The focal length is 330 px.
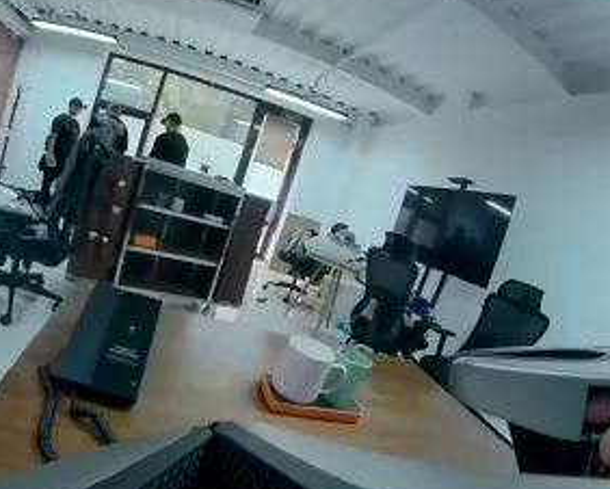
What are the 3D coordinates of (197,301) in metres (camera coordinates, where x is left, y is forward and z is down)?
(0.752, 2.232, 0.419)

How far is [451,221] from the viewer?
104.49 inches

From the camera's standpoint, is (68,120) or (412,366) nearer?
(412,366)

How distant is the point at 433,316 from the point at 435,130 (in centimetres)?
200.2

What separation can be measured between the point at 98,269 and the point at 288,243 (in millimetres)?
2354

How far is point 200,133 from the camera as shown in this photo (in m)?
4.43

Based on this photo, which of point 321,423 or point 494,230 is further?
point 494,230

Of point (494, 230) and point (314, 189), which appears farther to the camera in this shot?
point (314, 189)

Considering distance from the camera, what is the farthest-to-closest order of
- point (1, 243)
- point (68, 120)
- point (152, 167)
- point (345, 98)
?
point (345, 98), point (68, 120), point (152, 167), point (1, 243)

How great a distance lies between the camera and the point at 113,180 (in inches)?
64.63

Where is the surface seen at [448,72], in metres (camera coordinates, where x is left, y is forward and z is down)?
(-1.434, 2.984, -1.597)

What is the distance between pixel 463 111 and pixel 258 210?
2456 mm

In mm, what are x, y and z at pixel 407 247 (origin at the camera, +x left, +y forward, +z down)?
(-679, 2229, 20)

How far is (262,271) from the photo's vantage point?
4441 mm

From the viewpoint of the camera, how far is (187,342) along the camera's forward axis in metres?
0.56

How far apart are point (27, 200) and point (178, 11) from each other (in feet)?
7.43

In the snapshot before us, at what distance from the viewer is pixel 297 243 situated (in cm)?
363.8

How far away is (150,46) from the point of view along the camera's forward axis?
3678 mm

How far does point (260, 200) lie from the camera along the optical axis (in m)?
2.27

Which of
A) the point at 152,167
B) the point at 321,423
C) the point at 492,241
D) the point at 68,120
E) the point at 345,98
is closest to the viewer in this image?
the point at 321,423

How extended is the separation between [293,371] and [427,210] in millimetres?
2686

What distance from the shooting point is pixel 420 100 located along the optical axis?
11.914 ft

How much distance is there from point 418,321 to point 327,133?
3.24 metres
